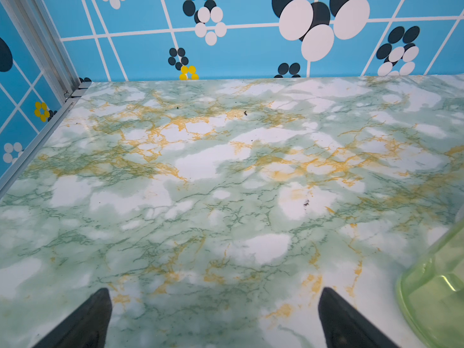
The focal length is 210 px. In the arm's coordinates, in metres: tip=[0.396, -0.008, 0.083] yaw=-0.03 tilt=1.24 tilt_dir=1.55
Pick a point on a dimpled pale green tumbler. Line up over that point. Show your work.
Dimpled pale green tumbler: at (450, 291)
Where the gripper would land: (212, 334)
Offset right in the picture ≈ 0.142 m
Offset up in the picture ≈ 0.013 m
Picture right, in the arm's axes = (cos(yaw), sin(yaw)) = (cos(-0.03), sin(-0.03)) = (1.000, -0.030)
Picture up, in the arm's axes = (-sin(yaw), cos(yaw)) = (0.030, 1.000)
Move = offset right · picture right + offset up · picture up = 0.142 · (1.000, -0.030) + 0.013 · (0.030, 1.000) = (0.142, 0.009) m
Target = tip + move = (0.396, -0.008) + (0.142, 0.009) = (0.538, 0.001) m
Distance to move = √(0.142² + 0.009²) = 0.142 m
Lined up before the move (within 0.02 m)? 0.142 ≥ 0.02, so no
